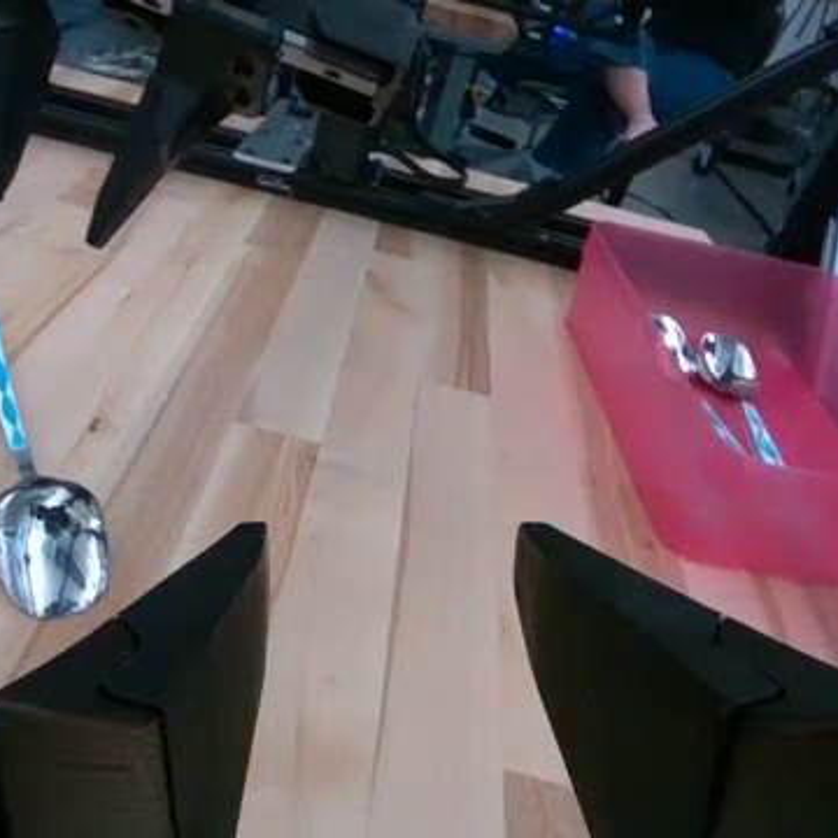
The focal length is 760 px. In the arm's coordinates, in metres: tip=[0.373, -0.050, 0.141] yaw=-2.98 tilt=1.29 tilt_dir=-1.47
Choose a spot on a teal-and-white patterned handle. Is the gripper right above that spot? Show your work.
Teal-and-white patterned handle: at (1, 380)
Going straight down, the gripper lands: below the image
Gap right in the image ≈ -0.131 m
Gap up in the image ≈ 0.210 m
Image right, in the arm's axes = (cos(yaw), sin(yaw)) = (cos(-2.98), sin(-2.98)) = (-0.987, -0.161)
Image up, in the arm's axes = (-sin(yaw), cos(yaw)) = (0.161, -0.987)
Move = gap right × image right + gap up × image up = -0.131 × (-0.987, -0.161) + 0.210 × (0.161, -0.987) = (0.163, -0.186) m
New position = tip + move = (0.373, -0.050) + (0.163, -0.186) = (0.536, -0.236) m
Distance to move = √(0.163² + (-0.186)²) = 0.247 m
Lined up (within 0.02 m)? 0.247 ≥ 0.02, so no
